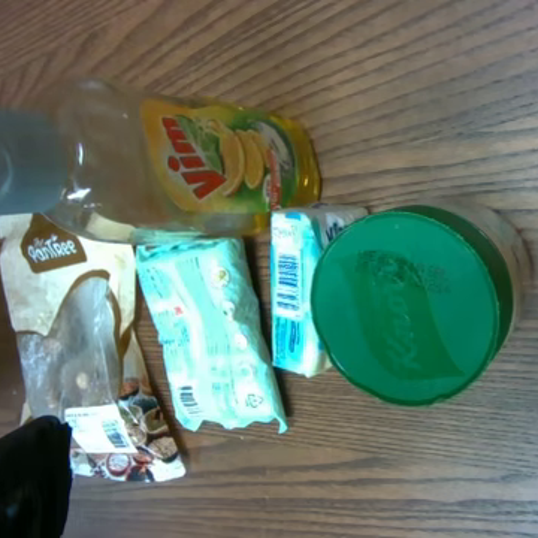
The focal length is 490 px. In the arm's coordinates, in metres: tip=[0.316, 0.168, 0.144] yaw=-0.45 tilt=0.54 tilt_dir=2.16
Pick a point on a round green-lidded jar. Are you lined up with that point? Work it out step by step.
Round green-lidded jar: pixel (413, 305)
Going straight down, the gripper lands at: (426, 343)
Offset right in the image ≈ -0.005 m
Offset up in the image ≈ 0.012 m
Image right, in the arm's axes = (cos(yaw), sin(yaw)) = (cos(-0.45), sin(-0.45)) = (0.900, -0.435)
Image up, in the arm's axes = (-sin(yaw), cos(yaw)) = (0.435, 0.900)
Move = offset right × image right + offset up × image up = -0.005 × (0.900, -0.435) + 0.012 × (0.435, 0.900) = (0.001, 0.013) m
Goal = tip + move = (0.316, 0.168) + (0.001, 0.013) = (0.317, 0.181) m
Length of the move = √(0.001² + 0.013²) = 0.013 m
Lined up (within 0.02 m)? 0.013 < 0.02, so yes
